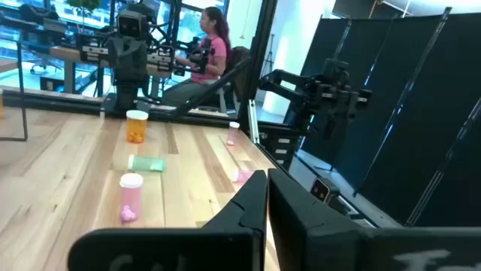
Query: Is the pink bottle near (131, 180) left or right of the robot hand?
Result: Left, I think.
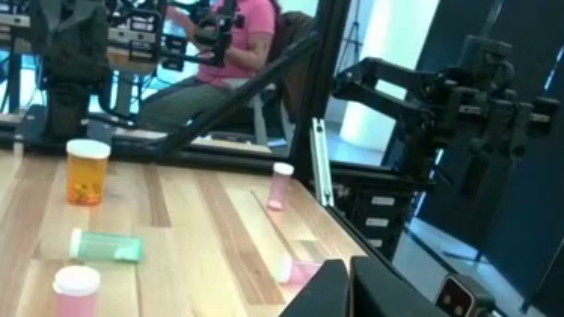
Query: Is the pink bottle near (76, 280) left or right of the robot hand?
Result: Left, I think.
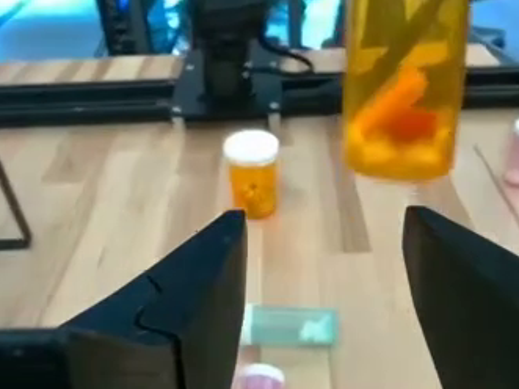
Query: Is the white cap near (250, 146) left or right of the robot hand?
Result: Left, I think.
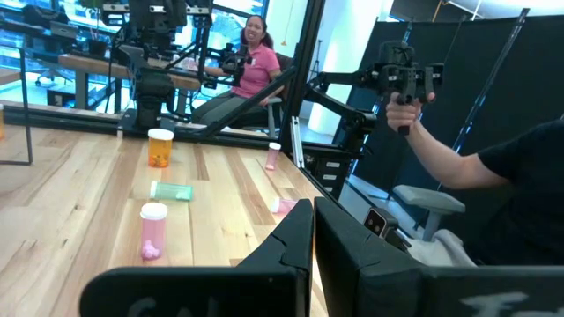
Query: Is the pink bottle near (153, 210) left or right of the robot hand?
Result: Left, I think.
